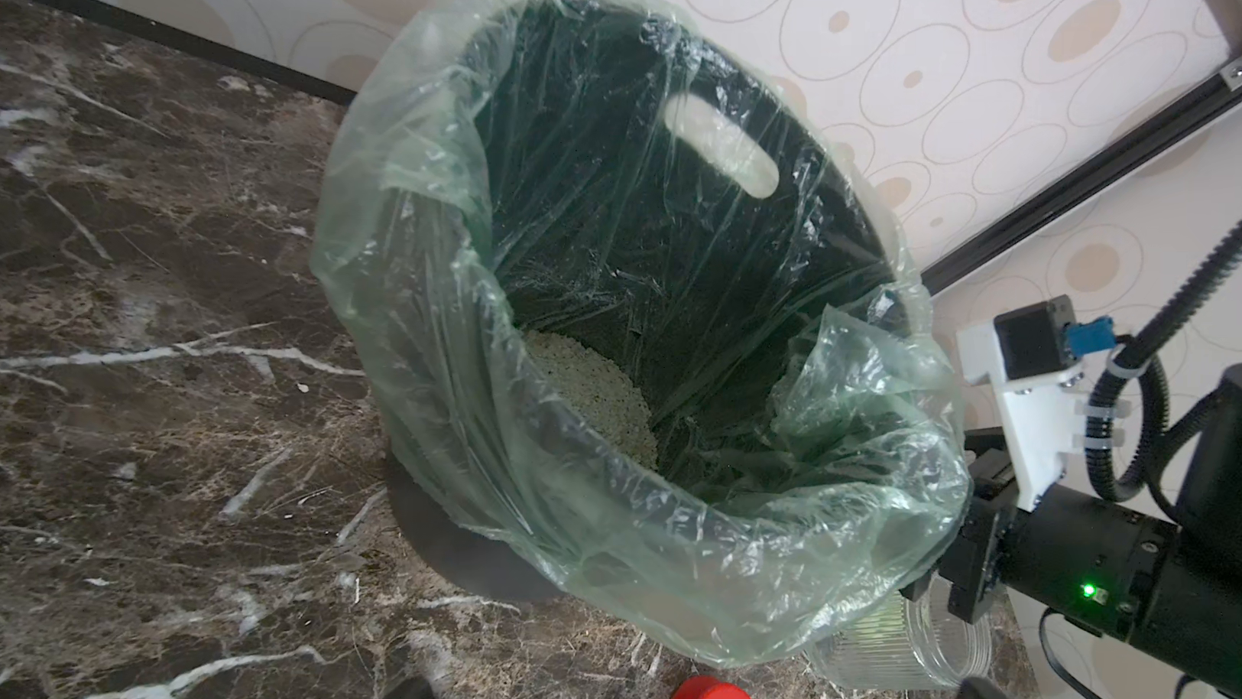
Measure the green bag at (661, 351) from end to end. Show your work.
Actual span ≈ 22.1 cm
Edge pixels: (377, 67), (897, 587)
Span in pixels = sqrt((897 - 377)^2 + (587 - 67)^2) = 735 px
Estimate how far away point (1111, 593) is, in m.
0.23
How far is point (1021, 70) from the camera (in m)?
0.53
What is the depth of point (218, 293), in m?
0.30
